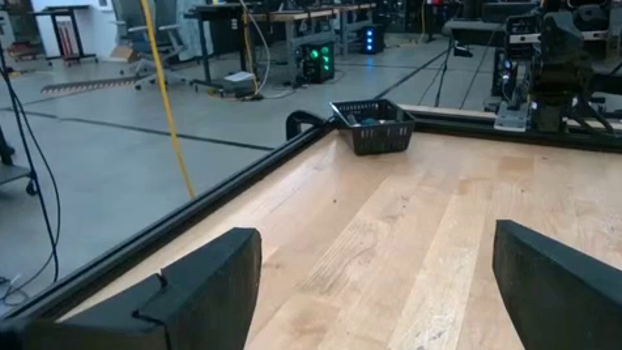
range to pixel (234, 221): 49.5 cm
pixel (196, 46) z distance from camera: 519.8 cm
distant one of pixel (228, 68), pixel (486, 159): pixel (228, 68)
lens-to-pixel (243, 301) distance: 9.1 cm
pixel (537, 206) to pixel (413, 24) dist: 572.9 cm
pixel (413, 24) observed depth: 568.5 cm
